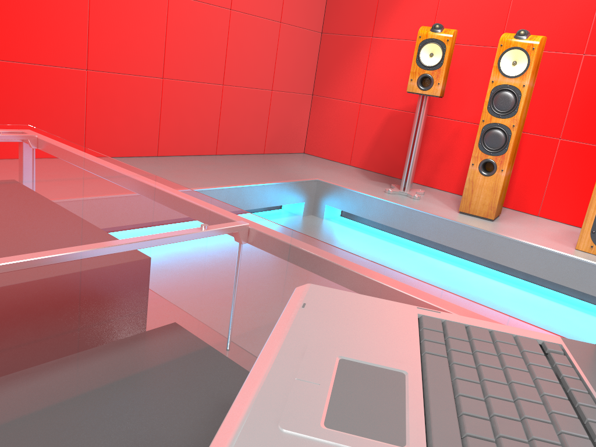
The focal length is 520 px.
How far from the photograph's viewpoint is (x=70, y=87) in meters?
2.84

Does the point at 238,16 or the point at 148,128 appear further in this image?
the point at 238,16

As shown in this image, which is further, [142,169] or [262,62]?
[262,62]

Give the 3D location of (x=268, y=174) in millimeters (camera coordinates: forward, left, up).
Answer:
(3351, 191, 316)

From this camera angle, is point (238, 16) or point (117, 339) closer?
point (117, 339)

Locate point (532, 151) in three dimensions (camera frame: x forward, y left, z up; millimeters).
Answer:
(3289, -1493, 462)

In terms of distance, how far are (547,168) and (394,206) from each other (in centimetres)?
103

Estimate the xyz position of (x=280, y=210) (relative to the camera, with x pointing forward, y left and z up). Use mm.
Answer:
(3503, 117, 85)

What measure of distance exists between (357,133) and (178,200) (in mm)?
3502

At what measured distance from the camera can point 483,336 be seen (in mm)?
425

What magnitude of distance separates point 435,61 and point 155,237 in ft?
9.37

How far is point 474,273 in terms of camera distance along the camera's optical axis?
111 inches

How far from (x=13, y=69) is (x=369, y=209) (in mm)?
2090

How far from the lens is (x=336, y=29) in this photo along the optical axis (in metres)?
4.15

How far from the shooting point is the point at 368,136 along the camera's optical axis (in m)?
4.07

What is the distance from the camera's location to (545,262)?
101 inches

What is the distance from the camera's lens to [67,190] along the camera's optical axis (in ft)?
2.41

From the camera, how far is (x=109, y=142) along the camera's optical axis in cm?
311

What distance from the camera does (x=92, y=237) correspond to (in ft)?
1.87

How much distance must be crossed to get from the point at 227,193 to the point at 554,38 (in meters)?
2.18

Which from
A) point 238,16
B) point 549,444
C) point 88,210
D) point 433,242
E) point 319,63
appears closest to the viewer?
point 549,444

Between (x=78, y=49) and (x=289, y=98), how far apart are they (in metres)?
1.77

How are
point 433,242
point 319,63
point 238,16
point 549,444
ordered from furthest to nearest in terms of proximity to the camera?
1. point 319,63
2. point 238,16
3. point 433,242
4. point 549,444
